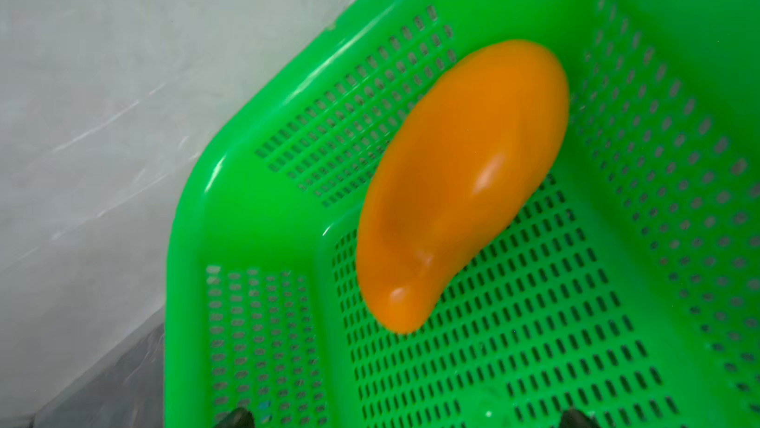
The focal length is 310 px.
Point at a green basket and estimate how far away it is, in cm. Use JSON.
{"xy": [705, 182], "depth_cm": 11.0}
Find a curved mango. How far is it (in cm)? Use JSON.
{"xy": [458, 182], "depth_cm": 13.7}
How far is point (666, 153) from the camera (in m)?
0.121
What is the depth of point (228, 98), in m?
0.205
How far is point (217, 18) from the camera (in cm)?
16.8
